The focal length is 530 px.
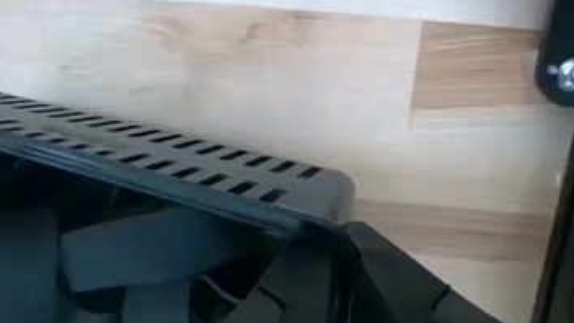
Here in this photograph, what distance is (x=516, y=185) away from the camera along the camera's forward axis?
196mm

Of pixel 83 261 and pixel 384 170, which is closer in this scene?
pixel 83 261

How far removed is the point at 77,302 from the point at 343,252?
9.3 centimetres

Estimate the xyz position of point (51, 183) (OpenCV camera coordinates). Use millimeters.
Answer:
(-72, 7, 161)

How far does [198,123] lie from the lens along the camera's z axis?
0.650 ft

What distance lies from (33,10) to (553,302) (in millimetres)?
217

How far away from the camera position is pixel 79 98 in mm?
199

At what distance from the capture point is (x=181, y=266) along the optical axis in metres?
0.14

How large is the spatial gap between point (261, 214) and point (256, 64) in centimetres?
9.9

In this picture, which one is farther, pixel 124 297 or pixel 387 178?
pixel 387 178

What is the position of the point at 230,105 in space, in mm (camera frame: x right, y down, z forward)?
(-21, -21, 195)

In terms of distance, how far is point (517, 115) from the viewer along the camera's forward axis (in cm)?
18.8

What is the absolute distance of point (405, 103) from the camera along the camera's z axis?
0.19 m

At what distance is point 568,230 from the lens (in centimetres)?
19.0

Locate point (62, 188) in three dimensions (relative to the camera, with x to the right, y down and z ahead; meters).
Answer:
(-0.068, 0.008, 0.160)

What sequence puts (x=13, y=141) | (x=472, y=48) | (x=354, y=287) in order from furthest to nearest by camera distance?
(x=472, y=48) > (x=13, y=141) > (x=354, y=287)

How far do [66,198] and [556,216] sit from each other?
17.1 centimetres

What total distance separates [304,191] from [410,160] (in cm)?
7.9

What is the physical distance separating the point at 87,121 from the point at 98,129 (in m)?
0.01

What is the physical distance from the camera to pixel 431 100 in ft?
0.62

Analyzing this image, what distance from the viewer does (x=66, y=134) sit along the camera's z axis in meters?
0.15

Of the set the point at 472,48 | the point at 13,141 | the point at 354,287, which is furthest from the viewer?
the point at 472,48

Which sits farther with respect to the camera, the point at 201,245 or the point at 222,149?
the point at 222,149
